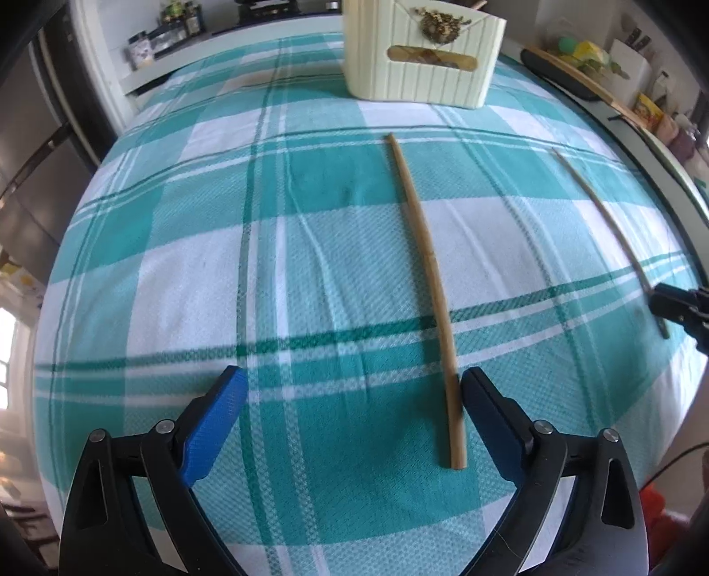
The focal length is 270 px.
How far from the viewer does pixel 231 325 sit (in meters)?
0.13

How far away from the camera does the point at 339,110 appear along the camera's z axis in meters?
0.22

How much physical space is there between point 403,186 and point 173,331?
166 mm

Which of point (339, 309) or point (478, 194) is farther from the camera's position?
point (478, 194)

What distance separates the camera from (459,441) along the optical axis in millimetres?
101

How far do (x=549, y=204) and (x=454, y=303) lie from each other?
0.456 ft

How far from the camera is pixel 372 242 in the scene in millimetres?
150

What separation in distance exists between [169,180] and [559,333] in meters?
0.31

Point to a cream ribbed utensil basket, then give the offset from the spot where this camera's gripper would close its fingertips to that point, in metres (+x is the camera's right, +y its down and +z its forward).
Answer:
(421, 62), offset (0.069, -0.263, 0.062)

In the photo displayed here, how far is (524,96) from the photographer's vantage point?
0.962 ft

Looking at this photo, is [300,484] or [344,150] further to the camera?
[344,150]

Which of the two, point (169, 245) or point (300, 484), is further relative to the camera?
point (169, 245)

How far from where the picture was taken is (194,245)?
150 mm

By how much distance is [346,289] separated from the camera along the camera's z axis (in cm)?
13.7

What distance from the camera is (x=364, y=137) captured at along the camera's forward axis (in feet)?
0.65

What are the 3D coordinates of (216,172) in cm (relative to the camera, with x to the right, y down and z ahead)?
(-10.7, -9.5, 18.1)

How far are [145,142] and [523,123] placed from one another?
46.4 centimetres

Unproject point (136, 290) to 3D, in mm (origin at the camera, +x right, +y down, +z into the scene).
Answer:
(-138, -2, 135)
